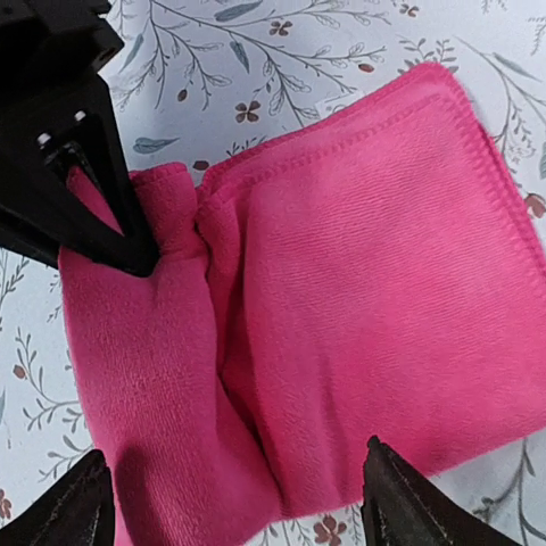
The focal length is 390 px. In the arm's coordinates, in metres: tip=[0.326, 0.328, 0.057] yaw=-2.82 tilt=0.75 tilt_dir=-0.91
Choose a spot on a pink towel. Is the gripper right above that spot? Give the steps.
Pink towel: pixel (353, 284)
Going straight down, the gripper lands at: (270, 443)
Gap right in the picture ≈ 0.033 m
Gap up in the picture ≈ 0.057 m
Picture right, in the arm's axes = (cos(yaw), sin(yaw)) = (cos(-2.82), sin(-2.82)) = (-0.949, -0.316)
Picture up, in the arm's axes = (-sin(yaw), cos(yaw)) = (0.316, -0.949)
Move = gap right · picture right + gap up · picture up = 0.033 · (-0.949, -0.316) + 0.057 · (0.316, -0.949) = (-0.013, -0.065) m
New position = tip + move = (0.326, 0.328) + (-0.013, -0.065) = (0.313, 0.263) m
Length of the move = √((-0.013)² + (-0.065)²) = 0.066 m
Lined up (within 0.02 m)? 0.066 ≥ 0.02, so no
